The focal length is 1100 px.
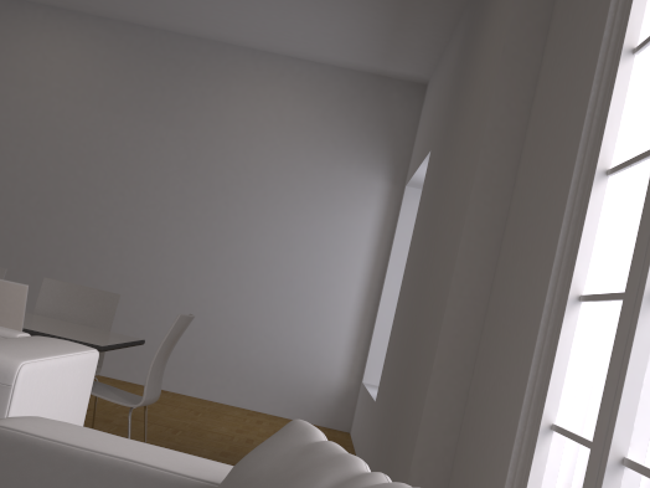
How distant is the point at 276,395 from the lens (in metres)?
10.8

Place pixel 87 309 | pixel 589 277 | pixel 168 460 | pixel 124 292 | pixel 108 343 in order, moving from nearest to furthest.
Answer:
pixel 168 460, pixel 589 277, pixel 108 343, pixel 87 309, pixel 124 292

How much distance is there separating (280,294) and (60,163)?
2.57 metres

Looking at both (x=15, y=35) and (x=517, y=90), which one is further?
(x=15, y=35)

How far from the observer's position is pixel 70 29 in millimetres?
10986

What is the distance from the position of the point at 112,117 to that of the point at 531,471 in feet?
26.9

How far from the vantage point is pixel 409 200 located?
35.0ft

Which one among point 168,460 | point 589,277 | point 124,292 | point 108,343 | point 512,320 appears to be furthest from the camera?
point 124,292

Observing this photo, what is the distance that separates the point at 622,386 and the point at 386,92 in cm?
847

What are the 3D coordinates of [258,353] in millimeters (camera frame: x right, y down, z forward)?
(-656, 1077, 10794)

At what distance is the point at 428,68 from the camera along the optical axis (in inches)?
406

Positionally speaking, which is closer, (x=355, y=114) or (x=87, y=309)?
(x=87, y=309)

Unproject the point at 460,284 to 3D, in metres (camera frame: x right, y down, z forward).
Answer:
(0.62, 0.19, 5.08)

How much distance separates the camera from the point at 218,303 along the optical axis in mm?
10824

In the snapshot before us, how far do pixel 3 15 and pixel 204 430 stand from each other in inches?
200

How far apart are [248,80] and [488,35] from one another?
526 centimetres

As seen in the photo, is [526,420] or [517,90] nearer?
[526,420]

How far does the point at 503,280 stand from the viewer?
189 inches

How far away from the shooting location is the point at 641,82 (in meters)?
3.38

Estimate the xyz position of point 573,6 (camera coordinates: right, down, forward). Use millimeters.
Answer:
(1014, -967, 4600)

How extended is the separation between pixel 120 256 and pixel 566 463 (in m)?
8.11

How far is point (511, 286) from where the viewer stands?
14.9ft

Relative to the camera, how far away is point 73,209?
10873mm
